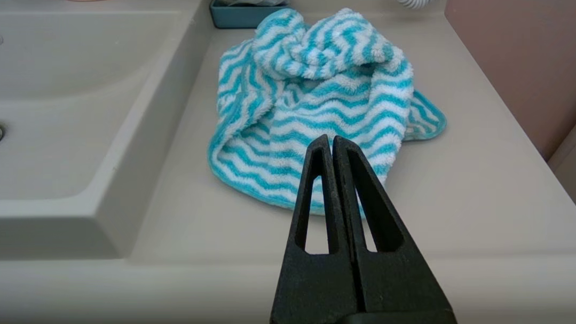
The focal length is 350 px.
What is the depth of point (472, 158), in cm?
32.8
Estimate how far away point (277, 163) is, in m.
0.318
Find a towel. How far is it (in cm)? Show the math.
Position in the image: (318, 101)
Opposite edges: (227, 184), (391, 43)
Apparent span = √((391 - 227)² + (184 - 43)²) = 216 px
Actual span ≈ 19.0 cm
Distance from the camera = focal length × actual span / apparent span = 350 × 19.0 / 216 = 30.8 cm
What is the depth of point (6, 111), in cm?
47.2
